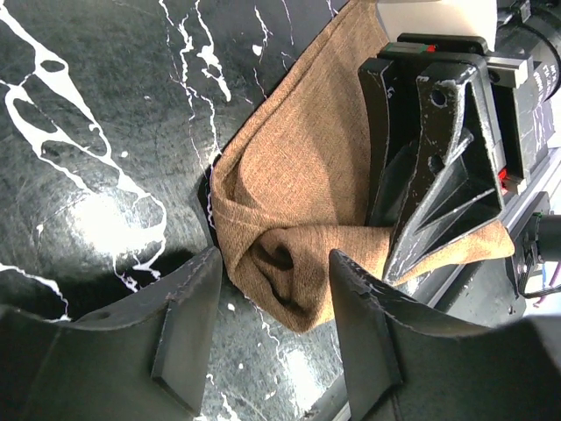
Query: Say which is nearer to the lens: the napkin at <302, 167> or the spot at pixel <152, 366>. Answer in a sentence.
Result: The spot at pixel <152, 366> is nearer the lens.
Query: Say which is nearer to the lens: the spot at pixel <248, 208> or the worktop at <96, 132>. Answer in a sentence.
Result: The worktop at <96, 132> is nearer the lens.
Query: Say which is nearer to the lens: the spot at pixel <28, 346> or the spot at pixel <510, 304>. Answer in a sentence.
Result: The spot at pixel <28, 346> is nearer the lens.
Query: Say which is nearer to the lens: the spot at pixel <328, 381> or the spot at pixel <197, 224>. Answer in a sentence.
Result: The spot at pixel <197, 224> is nearer the lens.
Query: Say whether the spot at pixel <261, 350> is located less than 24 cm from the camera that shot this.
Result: Yes.
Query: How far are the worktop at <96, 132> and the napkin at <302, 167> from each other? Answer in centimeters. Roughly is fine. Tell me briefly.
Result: Looks like 11 cm.
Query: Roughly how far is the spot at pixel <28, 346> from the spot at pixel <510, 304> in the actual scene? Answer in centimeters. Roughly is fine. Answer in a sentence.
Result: The distance is about 48 cm.
